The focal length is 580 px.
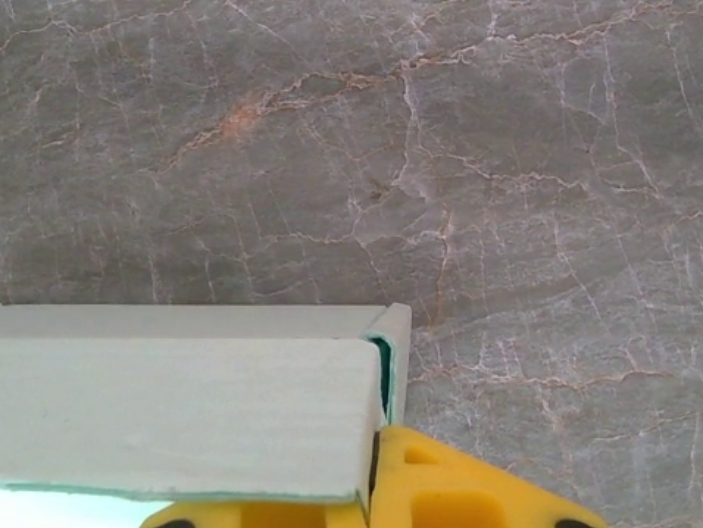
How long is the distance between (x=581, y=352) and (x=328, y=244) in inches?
3.76

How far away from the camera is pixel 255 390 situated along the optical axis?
8.8cm

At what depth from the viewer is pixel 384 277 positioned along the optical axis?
20.4 cm

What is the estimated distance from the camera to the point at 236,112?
0.691ft

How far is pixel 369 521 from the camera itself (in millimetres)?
64

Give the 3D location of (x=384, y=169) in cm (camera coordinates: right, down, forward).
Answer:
(1.2, -3.4, 20.4)

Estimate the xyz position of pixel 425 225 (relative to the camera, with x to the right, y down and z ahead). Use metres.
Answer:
(0.026, -0.014, 0.202)

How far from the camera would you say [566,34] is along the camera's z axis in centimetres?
19.5

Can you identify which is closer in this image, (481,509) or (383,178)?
(481,509)

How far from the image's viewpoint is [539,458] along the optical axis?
0.20 metres

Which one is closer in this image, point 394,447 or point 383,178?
point 394,447

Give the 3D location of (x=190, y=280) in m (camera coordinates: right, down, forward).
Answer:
(-0.059, 0.006, 0.213)

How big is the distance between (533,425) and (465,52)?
13.3 centimetres

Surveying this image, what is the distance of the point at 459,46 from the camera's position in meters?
0.20

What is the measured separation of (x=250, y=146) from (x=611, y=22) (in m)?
0.14

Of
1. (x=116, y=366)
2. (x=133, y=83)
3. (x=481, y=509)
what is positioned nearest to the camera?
(x=481, y=509)

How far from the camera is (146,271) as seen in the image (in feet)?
0.71

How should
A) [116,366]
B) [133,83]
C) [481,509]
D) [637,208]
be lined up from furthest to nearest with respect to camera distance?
[133,83] > [637,208] > [116,366] > [481,509]

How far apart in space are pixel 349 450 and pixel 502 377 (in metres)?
0.13

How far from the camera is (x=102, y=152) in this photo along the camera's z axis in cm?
21.7

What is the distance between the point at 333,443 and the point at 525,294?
0.14 m

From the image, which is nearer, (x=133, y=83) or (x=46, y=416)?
(x=46, y=416)

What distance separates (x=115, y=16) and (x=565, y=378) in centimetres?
21.2
